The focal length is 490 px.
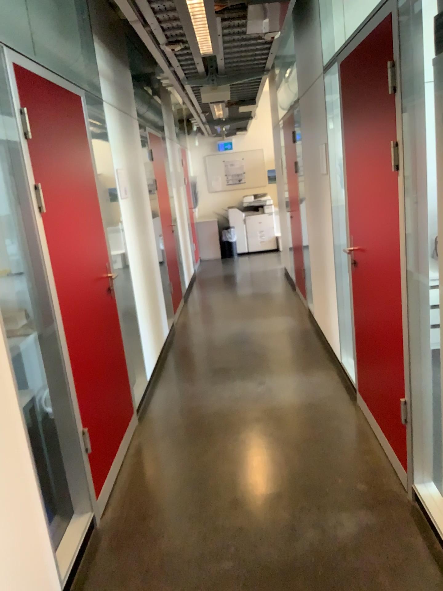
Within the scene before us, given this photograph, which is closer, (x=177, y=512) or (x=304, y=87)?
(x=177, y=512)

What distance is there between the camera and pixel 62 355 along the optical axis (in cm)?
214

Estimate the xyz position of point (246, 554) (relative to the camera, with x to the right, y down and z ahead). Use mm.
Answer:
(112, 1122, 2096)

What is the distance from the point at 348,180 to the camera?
107 inches

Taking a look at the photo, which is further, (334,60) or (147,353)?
(147,353)

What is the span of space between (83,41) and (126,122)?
69 cm

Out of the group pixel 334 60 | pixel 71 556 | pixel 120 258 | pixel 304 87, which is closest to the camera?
pixel 71 556

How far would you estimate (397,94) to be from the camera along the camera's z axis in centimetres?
196

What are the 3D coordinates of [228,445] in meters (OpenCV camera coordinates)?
(0.05, 0.94, 2.97)

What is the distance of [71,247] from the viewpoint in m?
2.51

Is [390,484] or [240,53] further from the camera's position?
[240,53]

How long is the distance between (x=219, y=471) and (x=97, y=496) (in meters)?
0.66

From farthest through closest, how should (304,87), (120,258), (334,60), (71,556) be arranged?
1. (304,87)
2. (120,258)
3. (334,60)
4. (71,556)

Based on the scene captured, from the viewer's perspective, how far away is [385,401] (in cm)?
264

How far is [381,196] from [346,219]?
0.61 m

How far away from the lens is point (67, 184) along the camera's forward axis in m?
2.50

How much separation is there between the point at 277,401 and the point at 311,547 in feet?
4.57

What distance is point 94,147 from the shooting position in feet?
10.3

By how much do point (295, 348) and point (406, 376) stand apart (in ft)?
7.46

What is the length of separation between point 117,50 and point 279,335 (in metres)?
2.87

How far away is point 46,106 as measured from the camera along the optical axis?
7.45ft

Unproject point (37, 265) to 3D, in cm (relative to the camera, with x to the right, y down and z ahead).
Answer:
(-78, -10, 210)

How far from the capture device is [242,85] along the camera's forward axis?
422 cm
